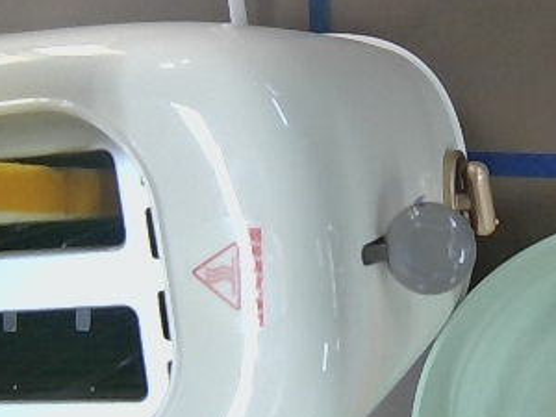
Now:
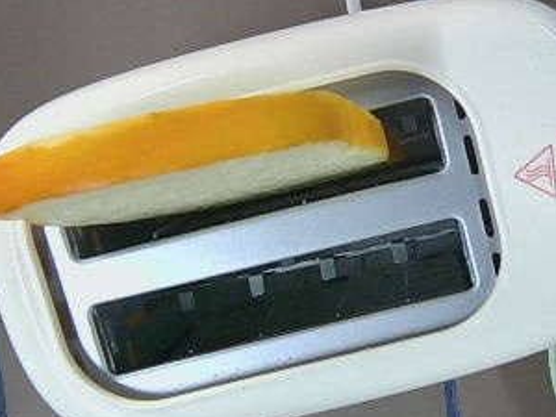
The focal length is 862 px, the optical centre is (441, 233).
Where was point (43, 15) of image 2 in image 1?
out of view
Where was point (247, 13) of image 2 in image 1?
out of view
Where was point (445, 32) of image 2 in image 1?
[117, 69]
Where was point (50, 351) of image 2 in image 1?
out of view
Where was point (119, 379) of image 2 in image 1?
out of view
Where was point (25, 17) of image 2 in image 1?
out of view
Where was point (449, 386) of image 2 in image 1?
out of view
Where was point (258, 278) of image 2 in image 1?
out of view
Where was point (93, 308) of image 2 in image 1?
out of view
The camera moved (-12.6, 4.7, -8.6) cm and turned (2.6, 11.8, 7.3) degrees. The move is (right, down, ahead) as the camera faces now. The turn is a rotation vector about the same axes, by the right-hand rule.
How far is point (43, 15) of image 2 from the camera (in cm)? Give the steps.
Same point in image 1: out of view, so can't triangulate
Estimated depth ≈ 43.4 cm
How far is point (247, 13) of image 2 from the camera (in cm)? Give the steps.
Same point in image 1: out of view, so can't triangulate
Estimated depth ≈ 43.4 cm
